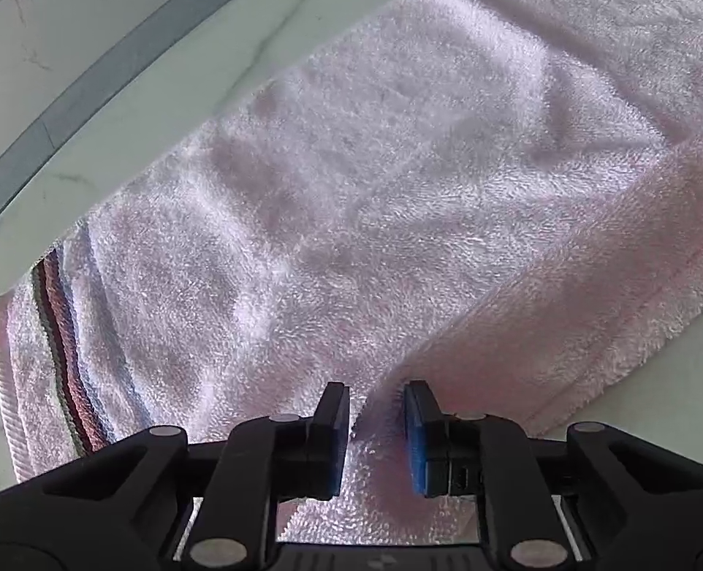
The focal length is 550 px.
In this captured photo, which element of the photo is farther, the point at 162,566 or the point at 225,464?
the point at 225,464

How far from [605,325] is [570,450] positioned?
3.00 inches

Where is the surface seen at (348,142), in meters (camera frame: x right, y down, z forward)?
(-0.001, -0.062, 0.231)

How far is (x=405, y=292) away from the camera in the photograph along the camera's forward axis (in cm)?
19.1

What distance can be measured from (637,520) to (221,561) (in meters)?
0.05

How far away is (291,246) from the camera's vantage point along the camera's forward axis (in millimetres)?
217

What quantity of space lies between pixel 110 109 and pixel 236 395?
0.22 m

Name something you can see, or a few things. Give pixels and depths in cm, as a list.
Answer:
- pink towel [442,159]: 21.0 cm

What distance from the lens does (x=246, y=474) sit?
0.08m

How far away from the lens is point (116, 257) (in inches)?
9.79

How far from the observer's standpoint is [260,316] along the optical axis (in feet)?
0.68

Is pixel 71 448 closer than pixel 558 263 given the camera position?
No

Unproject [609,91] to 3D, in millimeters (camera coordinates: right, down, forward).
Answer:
(106, -80, 198)

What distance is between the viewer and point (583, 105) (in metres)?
0.20

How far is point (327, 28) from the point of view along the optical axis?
0.27 metres

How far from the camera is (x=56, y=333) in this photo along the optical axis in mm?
243

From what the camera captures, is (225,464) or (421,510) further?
(421,510)

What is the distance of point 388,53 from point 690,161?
0.15 metres
